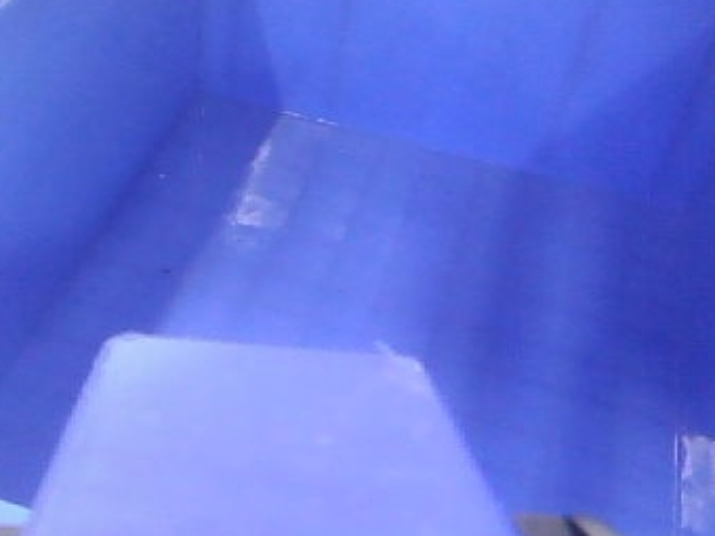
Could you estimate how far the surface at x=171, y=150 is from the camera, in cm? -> Close to 60.2 cm.
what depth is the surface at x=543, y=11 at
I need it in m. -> About 0.583 m.
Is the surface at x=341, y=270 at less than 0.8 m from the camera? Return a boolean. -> True
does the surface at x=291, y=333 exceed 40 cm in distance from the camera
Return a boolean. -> True
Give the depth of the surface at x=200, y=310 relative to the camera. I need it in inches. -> The surface at x=200, y=310 sits about 20.0 in away.
